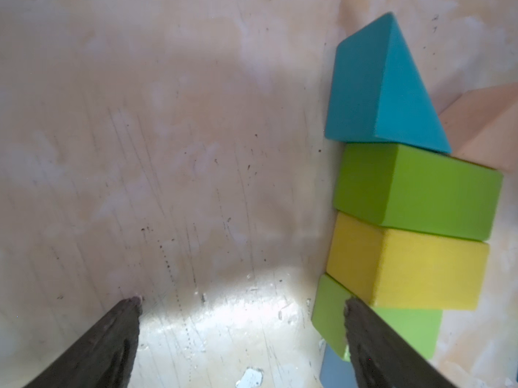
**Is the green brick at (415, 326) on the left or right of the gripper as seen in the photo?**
Right

